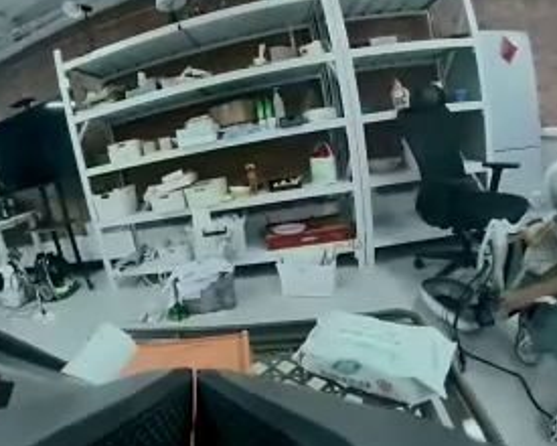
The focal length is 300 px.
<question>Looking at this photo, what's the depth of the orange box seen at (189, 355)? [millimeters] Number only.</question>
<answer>384</answer>
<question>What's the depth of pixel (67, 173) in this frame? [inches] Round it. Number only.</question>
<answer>89</answer>
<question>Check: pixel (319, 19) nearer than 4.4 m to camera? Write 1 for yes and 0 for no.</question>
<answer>1</answer>
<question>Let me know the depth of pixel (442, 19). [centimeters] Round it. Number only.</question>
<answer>238</answer>
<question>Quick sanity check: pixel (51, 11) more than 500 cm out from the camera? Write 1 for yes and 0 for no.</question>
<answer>0</answer>
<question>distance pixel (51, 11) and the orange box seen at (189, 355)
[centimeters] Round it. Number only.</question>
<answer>392</answer>
